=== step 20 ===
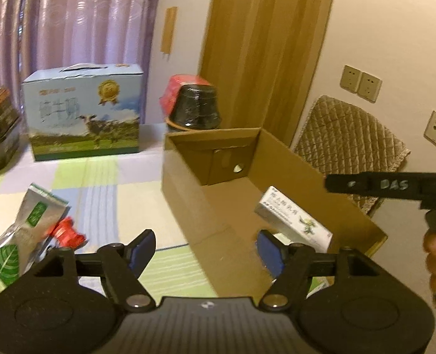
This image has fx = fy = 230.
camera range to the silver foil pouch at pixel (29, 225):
26 cm
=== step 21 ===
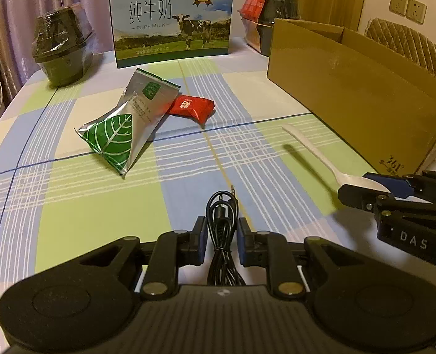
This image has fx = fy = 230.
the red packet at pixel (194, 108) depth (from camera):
31 cm
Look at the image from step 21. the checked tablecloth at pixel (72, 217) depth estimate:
21 cm
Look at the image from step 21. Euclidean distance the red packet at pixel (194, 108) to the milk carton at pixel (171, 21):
27 cm
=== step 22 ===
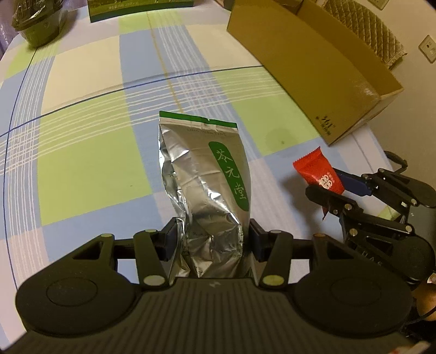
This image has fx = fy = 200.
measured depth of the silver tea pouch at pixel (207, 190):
13 cm
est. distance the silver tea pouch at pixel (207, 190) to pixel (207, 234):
3 cm
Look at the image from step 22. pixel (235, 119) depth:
28 cm
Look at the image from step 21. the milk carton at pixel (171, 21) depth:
41 cm
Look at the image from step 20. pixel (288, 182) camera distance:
44 cm
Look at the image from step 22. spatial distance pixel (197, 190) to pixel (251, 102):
22 cm
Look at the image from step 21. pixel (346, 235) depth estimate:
20 cm
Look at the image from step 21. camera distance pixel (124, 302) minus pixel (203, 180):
-20 cm
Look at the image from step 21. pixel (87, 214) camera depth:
21 cm
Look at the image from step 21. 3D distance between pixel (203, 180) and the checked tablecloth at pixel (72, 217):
15 cm
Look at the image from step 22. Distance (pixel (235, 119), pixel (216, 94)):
5 cm
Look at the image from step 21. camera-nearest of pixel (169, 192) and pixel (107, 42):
pixel (169, 192)
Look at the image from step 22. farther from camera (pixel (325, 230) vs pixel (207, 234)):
pixel (325, 230)
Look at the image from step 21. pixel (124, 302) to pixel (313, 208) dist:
21 cm
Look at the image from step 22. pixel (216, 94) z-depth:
29 cm
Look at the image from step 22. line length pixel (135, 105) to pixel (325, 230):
31 cm
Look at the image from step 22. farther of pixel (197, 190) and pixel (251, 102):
pixel (251, 102)
